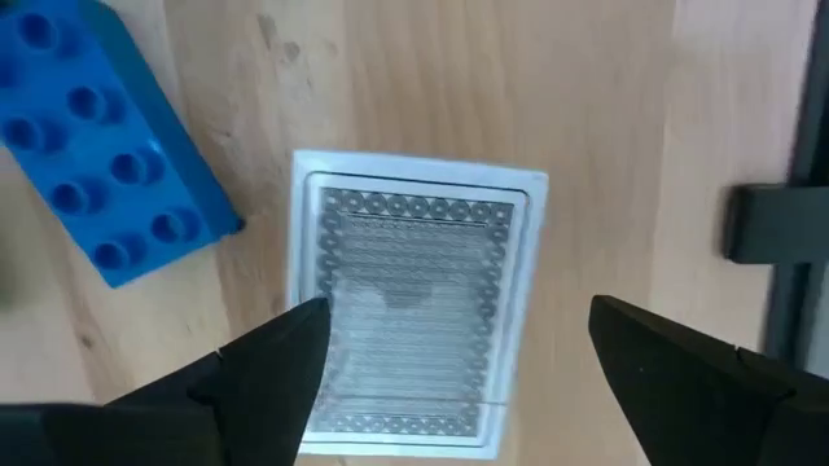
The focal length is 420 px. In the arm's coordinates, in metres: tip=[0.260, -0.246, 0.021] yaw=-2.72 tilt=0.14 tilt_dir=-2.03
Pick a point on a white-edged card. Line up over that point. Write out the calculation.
White-edged card: at (408, 311)
Where the gripper would land: (456, 308)
Offset right in the picture ≈ -0.012 m
Offset up in the picture ≈ 0.000 m
Picture right, in the arm's axes = (cos(yaw), sin(yaw)) = (cos(-2.72), sin(-2.72)) = (-0.912, -0.409)
Picture up, in the arm's axes = (-sin(yaw), cos(yaw)) = (0.409, -0.912)
Move = offset right * picture right + offset up * picture up = -0.012 * (-0.912, -0.409) + 0.000 * (0.409, -0.912) = (0.011, 0.005) m
Target = tip + move = (0.260, -0.246) + (0.011, 0.005) = (0.271, -0.241) m
Distance to move = sqrt(0.011^2 + 0.005^2) = 0.012 m
Lined up to begin with (within 0.02 m)? 0.012 < 0.02, so yes
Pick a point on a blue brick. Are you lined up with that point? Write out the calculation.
Blue brick: at (99, 154)
Where the gripper would land: (456, 308)
Offset right in the picture ≈ -0.088 m
Offset up in the picture ≈ 0.041 m
Picture right, in the arm's axes = (cos(yaw), sin(yaw)) = (cos(-2.72), sin(-2.72)) = (-0.912, -0.409)
Picture up, in the arm's axes = (-sin(yaw), cos(yaw)) = (0.409, -0.912)
Move = offset right * picture right + offset up * picture up = -0.088 * (-0.912, -0.409) + 0.041 * (0.409, -0.912) = (0.097, -0.001) m
Target = tip + move = (0.260, -0.246) + (0.097, -0.001) = (0.357, -0.247) m
Distance to move = sqrt(0.097^2 + (-0.001)^2) = 0.097 m
Lined up (within 0.02 m)? 0.097 >= 0.02, so no
